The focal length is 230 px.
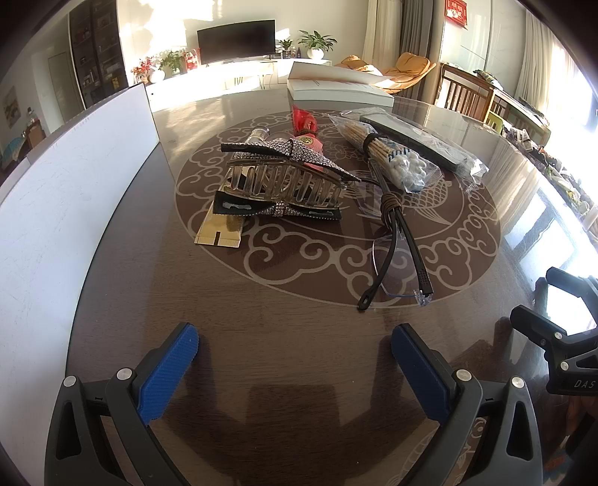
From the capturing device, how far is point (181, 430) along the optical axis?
83 millimetres

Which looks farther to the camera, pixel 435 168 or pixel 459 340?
pixel 435 168

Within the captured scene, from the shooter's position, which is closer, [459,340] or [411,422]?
[411,422]

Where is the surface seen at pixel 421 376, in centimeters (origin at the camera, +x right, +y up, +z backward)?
(5.2, -4.7, -7.4)

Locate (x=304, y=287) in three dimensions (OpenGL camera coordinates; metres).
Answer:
(0.006, -0.016, -0.133)

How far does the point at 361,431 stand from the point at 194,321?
0.107m

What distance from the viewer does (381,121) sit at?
272 mm

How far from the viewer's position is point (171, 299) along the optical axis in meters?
0.127

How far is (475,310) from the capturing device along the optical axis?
0.392ft

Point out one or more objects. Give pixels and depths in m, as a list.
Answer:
- rhinestone bow (295, 153): 0.127 m
- gold card (221, 232): 0.152 m
- table (284, 359): 0.108 m
- red packet (305, 122): 0.219 m
- plastic bag (422, 146): 0.231 m

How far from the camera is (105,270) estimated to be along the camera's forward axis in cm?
13.9

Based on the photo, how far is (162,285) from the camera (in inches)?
5.20

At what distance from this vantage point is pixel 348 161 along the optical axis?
0.703 ft

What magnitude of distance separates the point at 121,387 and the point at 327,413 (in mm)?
90

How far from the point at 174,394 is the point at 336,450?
0.282ft

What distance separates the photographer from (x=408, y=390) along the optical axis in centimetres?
9.5

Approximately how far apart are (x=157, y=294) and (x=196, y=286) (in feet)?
0.092

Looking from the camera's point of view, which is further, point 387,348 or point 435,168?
point 435,168
